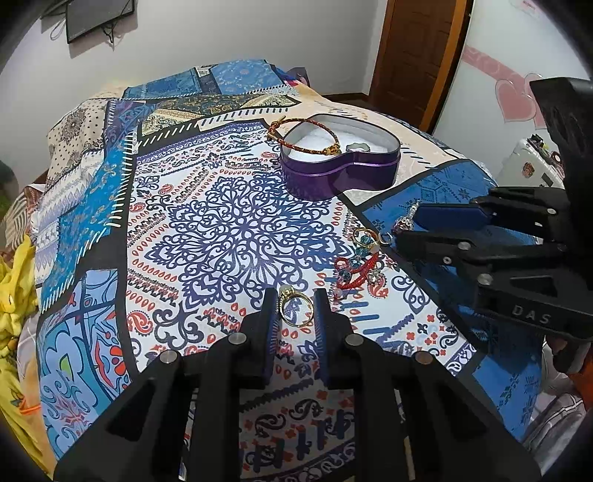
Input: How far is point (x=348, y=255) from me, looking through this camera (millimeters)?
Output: 144 mm
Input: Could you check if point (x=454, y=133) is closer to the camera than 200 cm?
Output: Yes
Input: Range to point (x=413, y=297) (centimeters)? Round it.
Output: 12 cm
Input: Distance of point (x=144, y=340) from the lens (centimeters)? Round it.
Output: 8 cm
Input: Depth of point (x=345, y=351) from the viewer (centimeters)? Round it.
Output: 7 cm
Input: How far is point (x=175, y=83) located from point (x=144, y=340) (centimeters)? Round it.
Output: 79 cm
